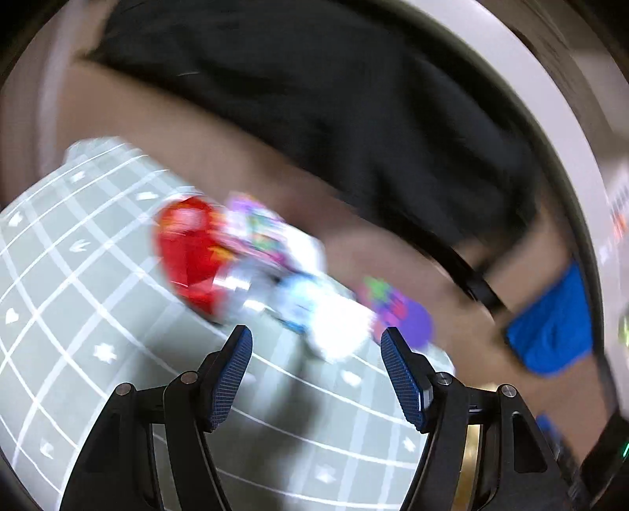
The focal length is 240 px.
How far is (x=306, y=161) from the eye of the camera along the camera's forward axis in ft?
0.706

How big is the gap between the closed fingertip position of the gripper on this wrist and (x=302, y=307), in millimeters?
69

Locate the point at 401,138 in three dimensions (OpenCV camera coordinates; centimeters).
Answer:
(7.5, -11.0, 18.0)

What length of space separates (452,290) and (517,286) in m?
0.104

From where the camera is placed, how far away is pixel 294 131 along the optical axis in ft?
0.626

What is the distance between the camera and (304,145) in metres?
0.200

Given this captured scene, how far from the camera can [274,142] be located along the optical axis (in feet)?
0.696

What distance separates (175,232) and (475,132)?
0.254 metres

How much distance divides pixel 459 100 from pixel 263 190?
0.716 feet

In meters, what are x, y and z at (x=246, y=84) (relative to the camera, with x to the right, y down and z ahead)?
(-0.064, -0.168, 0.171)

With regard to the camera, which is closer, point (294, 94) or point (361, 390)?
point (294, 94)

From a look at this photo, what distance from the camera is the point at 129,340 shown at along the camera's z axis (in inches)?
4.75

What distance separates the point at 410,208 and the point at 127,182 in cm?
29.7

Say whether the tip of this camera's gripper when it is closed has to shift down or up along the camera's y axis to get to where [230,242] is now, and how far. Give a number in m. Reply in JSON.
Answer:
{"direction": "up", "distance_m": 0.051}

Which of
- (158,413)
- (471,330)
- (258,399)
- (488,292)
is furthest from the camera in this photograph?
(471,330)

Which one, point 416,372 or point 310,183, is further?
point 310,183

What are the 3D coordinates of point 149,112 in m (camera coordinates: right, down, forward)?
(-0.213, -0.197, 0.210)

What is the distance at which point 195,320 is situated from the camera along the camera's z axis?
16.1 cm

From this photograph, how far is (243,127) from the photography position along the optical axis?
0.212m

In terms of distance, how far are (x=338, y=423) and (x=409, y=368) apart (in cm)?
12.7

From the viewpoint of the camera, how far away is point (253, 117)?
195mm

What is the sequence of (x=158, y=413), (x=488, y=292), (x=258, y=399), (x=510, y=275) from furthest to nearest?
(x=488, y=292)
(x=510, y=275)
(x=258, y=399)
(x=158, y=413)

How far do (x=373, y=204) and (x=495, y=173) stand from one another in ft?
0.422

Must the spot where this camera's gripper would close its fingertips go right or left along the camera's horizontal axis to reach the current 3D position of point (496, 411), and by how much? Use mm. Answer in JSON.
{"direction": "right", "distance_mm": 62}

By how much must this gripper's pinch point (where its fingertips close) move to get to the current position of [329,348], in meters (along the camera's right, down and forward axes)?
(0.012, 0.034, 0.062)

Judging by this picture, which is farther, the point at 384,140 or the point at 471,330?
the point at 471,330

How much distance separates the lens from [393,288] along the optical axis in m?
0.263
